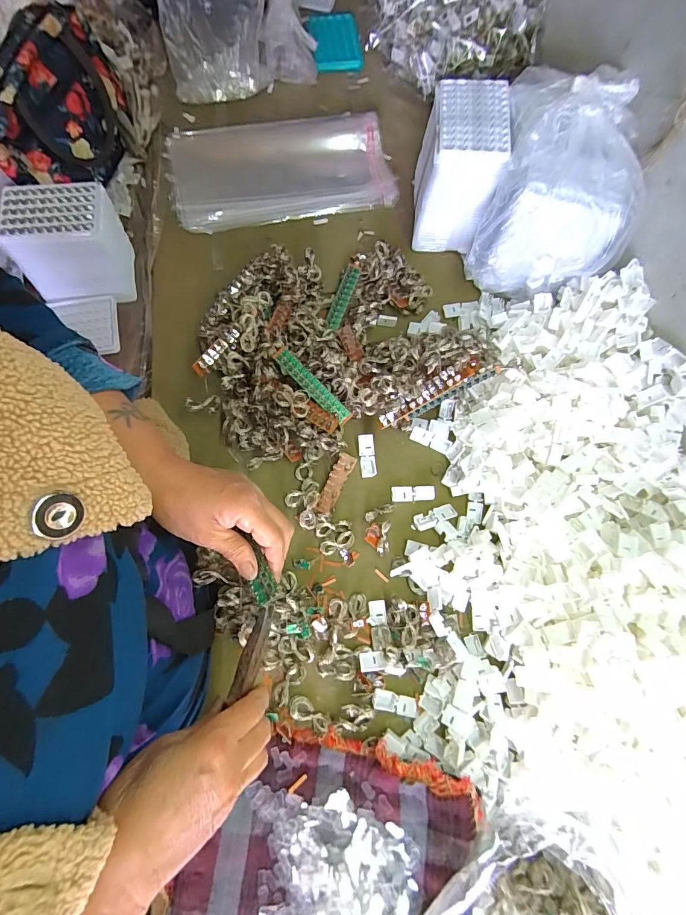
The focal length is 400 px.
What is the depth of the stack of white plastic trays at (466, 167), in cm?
55.7
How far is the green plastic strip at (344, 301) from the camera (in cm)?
57.6
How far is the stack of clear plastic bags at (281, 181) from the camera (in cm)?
63.0
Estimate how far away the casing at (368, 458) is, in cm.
52.0
